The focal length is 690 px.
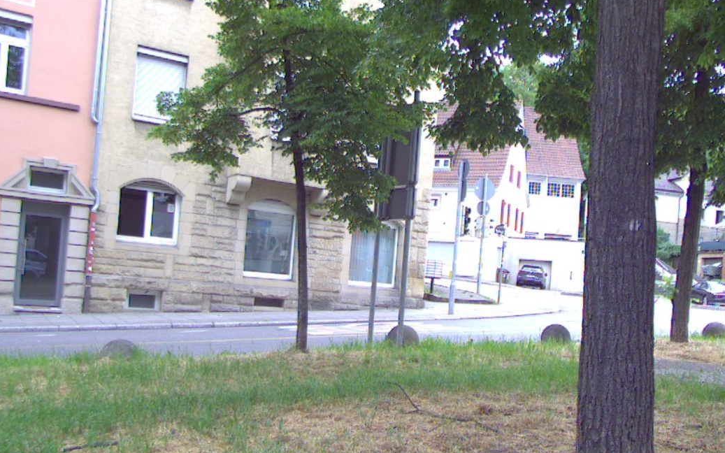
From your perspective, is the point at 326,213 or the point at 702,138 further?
the point at 702,138

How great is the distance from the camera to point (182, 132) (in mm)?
8218

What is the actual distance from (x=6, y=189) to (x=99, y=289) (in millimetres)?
3036

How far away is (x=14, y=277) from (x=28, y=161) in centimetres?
267

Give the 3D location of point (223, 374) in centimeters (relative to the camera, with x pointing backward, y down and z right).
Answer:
(-657, 138, -135)

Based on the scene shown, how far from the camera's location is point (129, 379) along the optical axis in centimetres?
588

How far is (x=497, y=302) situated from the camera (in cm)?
2280

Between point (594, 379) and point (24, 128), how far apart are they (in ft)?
50.8

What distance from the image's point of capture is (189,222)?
17970 mm

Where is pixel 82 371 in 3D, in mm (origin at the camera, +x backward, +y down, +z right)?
(-6230, 1285, -2582)

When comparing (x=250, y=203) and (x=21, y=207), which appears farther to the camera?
(x=250, y=203)

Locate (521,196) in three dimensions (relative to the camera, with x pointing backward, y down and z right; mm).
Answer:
(-54409, -2252, 12389)

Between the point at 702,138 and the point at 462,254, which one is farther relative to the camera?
the point at 462,254

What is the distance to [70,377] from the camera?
19.3 ft

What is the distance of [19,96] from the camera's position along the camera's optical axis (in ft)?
52.7

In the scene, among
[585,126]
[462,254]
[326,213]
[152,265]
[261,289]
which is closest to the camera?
[585,126]

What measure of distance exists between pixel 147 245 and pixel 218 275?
1.99 metres

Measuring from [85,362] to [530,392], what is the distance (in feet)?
14.5

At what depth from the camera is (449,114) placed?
20.1 ft

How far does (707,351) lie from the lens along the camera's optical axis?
10.7 m

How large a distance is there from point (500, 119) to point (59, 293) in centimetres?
1346

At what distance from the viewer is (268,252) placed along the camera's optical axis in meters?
23.2

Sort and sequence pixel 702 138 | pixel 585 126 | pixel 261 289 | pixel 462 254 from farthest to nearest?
pixel 462 254 > pixel 261 289 > pixel 702 138 > pixel 585 126
